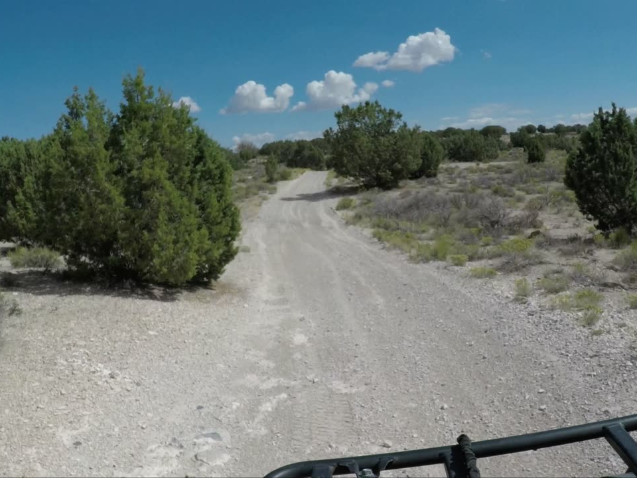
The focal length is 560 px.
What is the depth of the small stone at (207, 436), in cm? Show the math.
Edge pixels: (196, 435), (222, 439)
True size ~ 27.2 cm
Size in the image = sqrt((222 - 196)**2 + (439 - 435)**2) = 26 px
Distance = focal length * true size / size in the image = 560 * 27.2 / 26 = 585.8 cm
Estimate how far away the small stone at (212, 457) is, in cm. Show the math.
Edge pixels: (194, 457), (231, 456)
True size ~ 35.1 cm
Size in the image = sqrt((231 - 194)**2 + (457 - 456)**2) = 37 px
Distance = focal length * true size / size in the image = 560 * 35.1 / 37 = 531.2 cm
